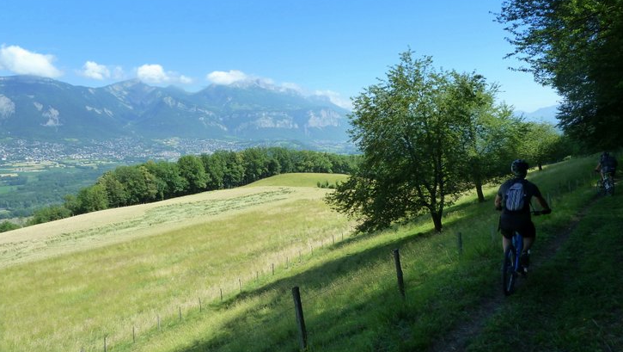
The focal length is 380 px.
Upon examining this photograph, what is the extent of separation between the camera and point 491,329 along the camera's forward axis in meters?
6.54

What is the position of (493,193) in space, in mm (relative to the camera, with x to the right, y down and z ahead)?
(17328, 1642, 36091)

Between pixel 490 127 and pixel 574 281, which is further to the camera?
pixel 490 127

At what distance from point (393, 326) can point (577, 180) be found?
23.2m

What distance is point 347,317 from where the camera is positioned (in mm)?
10035

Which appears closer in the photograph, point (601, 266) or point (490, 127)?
point (601, 266)

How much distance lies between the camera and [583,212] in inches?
586

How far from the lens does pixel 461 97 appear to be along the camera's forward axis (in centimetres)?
2300

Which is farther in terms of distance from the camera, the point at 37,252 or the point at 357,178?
the point at 37,252

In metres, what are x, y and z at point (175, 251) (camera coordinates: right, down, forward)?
(-15.34, 8.54, 42.45)

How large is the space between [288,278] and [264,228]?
24526mm

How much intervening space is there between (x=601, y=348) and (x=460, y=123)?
60.5 feet

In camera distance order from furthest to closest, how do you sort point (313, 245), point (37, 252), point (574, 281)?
point (37, 252) → point (313, 245) → point (574, 281)

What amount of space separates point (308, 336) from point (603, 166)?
16.5 metres

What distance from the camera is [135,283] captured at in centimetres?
3256

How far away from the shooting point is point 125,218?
2951 inches

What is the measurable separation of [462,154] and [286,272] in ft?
47.4

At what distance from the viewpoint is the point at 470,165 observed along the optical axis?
80.2ft

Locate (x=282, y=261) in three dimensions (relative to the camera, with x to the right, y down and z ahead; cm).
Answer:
(-245, 714, 3157)

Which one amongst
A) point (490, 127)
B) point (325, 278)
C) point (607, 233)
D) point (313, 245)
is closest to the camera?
point (607, 233)

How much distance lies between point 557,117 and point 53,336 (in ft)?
132

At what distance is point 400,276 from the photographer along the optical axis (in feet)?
30.9

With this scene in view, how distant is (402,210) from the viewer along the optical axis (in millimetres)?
21940
